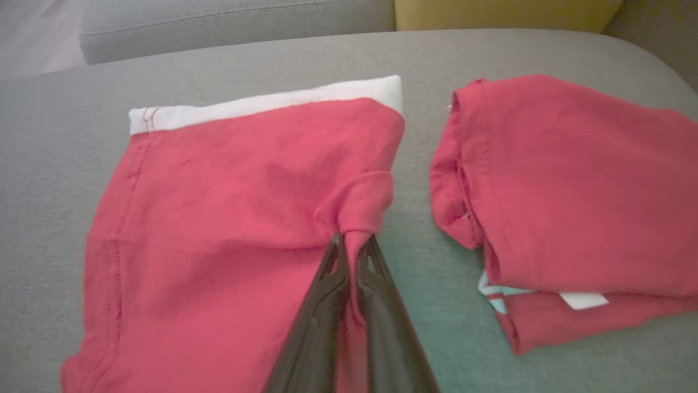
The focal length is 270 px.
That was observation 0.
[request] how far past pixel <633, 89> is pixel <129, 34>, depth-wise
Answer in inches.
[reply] ~7.3 inches
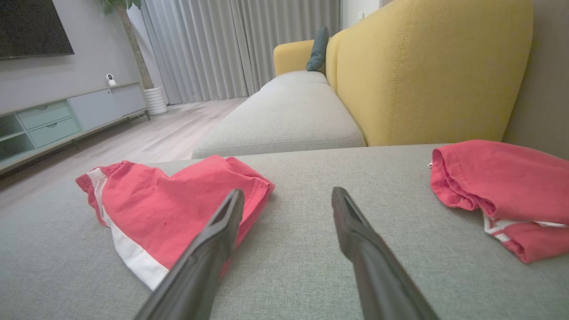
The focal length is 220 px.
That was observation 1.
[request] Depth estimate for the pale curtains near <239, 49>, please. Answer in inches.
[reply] ~136.0 inches
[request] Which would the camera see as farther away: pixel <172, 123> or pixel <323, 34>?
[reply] pixel <172, 123>
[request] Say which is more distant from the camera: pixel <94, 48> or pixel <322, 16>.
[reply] pixel <322, 16>
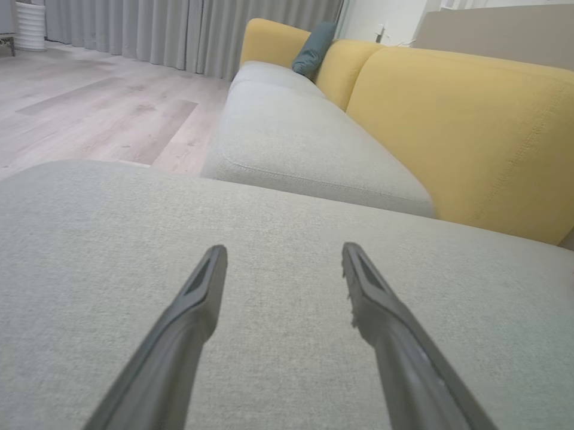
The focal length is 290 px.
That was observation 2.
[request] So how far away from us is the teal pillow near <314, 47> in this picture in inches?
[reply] ~88.6 inches
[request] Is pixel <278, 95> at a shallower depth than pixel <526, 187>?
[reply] no
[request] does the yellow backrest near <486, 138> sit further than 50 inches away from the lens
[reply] no
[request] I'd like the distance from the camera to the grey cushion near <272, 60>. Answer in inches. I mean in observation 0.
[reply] ~10.9 inches
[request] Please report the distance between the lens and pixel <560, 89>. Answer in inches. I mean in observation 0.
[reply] ~6.0 inches
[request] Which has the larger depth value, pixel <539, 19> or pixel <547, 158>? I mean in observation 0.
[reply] pixel <539, 19>
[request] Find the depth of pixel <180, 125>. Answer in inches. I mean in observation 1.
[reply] ~97.2 inches
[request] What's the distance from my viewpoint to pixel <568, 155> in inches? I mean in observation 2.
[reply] ~23.0 inches
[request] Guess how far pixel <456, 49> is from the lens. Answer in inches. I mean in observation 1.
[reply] ~17.2 inches
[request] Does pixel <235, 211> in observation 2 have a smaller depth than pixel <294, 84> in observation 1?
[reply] yes
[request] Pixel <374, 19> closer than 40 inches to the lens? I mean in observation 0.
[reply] yes
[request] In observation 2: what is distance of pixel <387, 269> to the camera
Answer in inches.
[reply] ~12.6 inches
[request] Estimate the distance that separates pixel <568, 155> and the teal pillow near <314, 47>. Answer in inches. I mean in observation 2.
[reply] ~80.9 inches
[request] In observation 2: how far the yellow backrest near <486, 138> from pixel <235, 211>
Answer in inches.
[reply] ~24.4 inches
